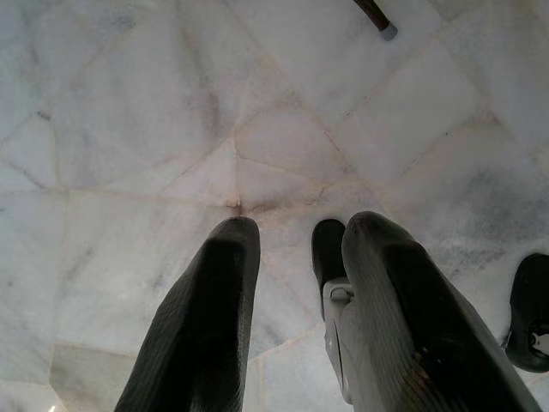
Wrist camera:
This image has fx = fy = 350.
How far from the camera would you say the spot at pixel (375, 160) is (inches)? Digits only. 25.6
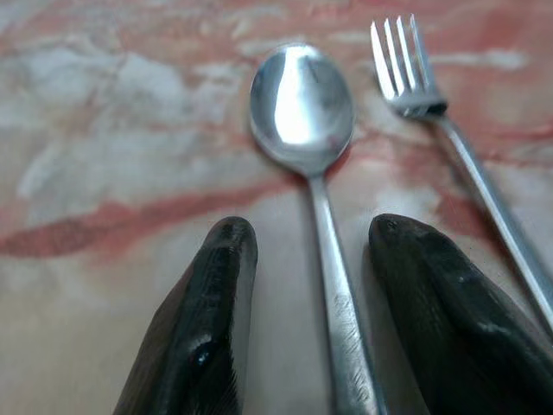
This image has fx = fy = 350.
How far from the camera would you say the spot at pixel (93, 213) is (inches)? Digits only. 5.0
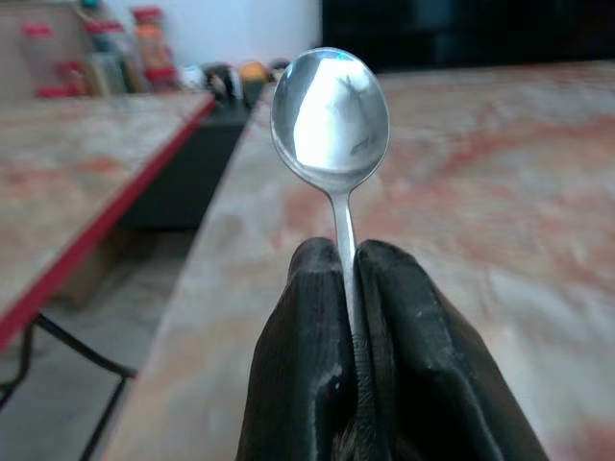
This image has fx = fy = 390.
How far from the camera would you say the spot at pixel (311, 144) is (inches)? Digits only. 5.0
